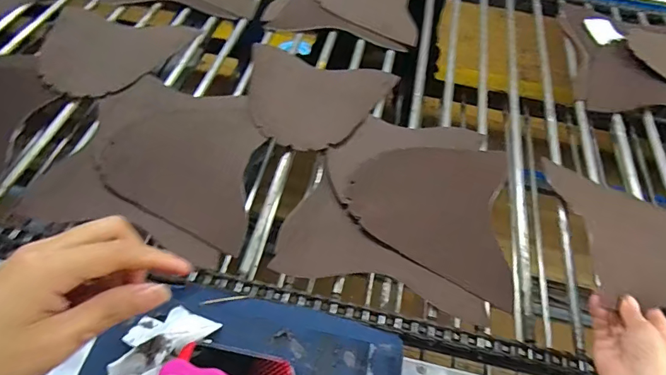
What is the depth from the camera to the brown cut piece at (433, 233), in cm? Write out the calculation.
Opposite edges: (349, 188), (500, 187)
Actual size parallel to the image plane ≈ 20.9 cm
Size in pixels = √((500 − 349)² + (188 − 187)²) = 151 px
Focal length ≈ 430 px
Distance from the camera = focal length × actual size / size in pixels = 430 × 20.9 / 151 = 59.5 cm
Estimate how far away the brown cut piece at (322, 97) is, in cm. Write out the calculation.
Opposite edges: (252, 49), (397, 81)
Actual size parallel to the image plane ≈ 24.2 cm
Size in pixels = √((397 − 252)² + (81 − 49)²) = 148 px
Distance from the camera = focal length × actual size / size in pixels = 430 × 24.2 / 148 = 70.3 cm
